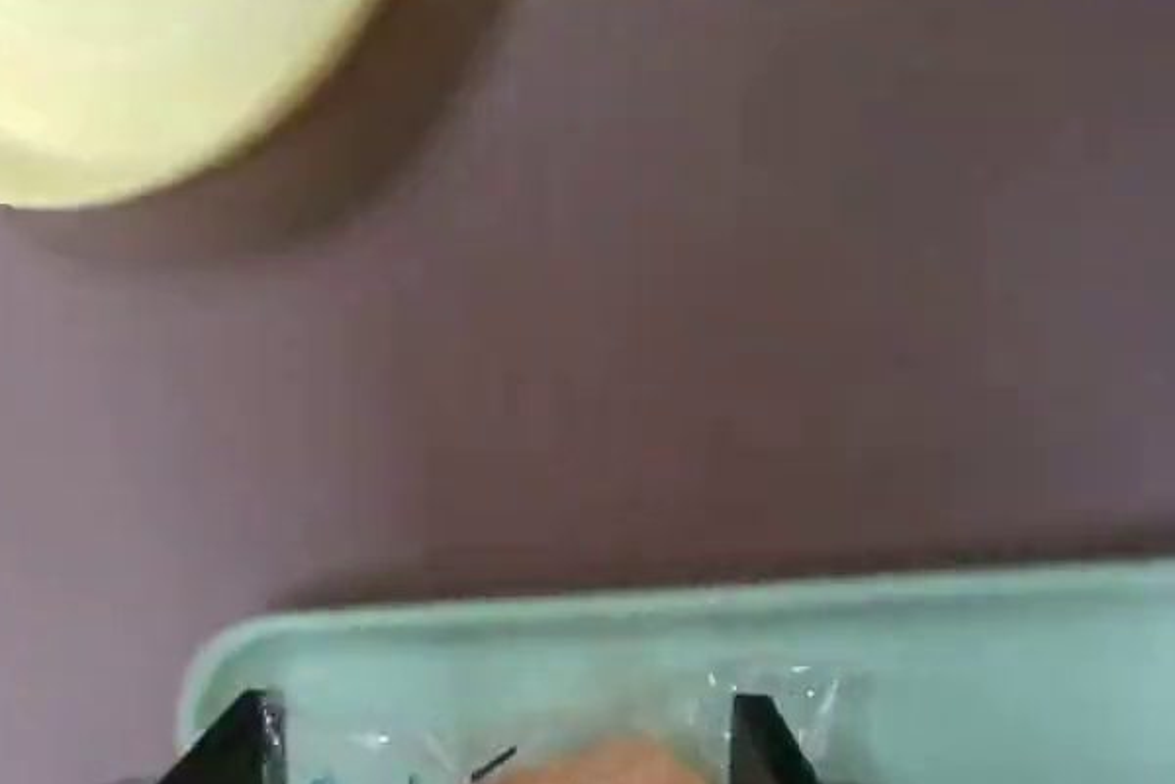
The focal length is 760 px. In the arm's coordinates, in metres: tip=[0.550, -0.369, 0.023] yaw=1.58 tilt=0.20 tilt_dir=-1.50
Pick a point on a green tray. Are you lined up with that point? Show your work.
Green tray: pixel (1007, 702)
Going straight down, the gripper lands at: (538, 659)
Gap right in the picture ≈ 0.101 m
Gap up in the picture ≈ -0.002 m
Picture right, in the arm's axes = (cos(yaw), sin(yaw)) = (cos(1.58), sin(1.58)) = (-0.009, 1.000)
Picture up, in the arm's axes = (-sin(yaw), cos(yaw)) = (-1.000, -0.009)
Move = gap right × picture right + gap up × picture up = 0.101 × (-0.009, 1.000) + (-0.002) × (-1.000, -0.009) = (0.001, 0.101) m
New position = tip + move = (0.550, -0.369) + (0.001, 0.101) = (0.551, -0.268) m
Length of the move = √(0.001² + 0.101²) = 0.101 m
Lined up (within 0.02 m)? 0.101 ≥ 0.02, so no
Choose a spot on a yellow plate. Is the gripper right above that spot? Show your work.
Yellow plate: pixel (75, 93)
Going straight down, the gripper lands at: (538, 659)
Gap right in the picture ≈ -0.112 m
Gap up in the picture ≈ 0.135 m
Picture right, in the arm's axes = (cos(yaw), sin(yaw)) = (cos(1.58), sin(1.58)) = (-0.009, 1.000)
Picture up, in the arm's axes = (-sin(yaw), cos(yaw)) = (-1.000, -0.009)
Move = gap right × picture right + gap up × picture up = -0.112 × (-0.009, 1.000) + 0.135 × (-1.000, -0.009) = (-0.134, -0.113) m
New position = tip + move = (0.550, -0.369) + (-0.134, -0.113) = (0.416, -0.482) m
Length of the move = √((-0.134)² + (-0.113)²) = 0.175 m
Lined up (within 0.02 m)? 0.175 ≥ 0.02, so no
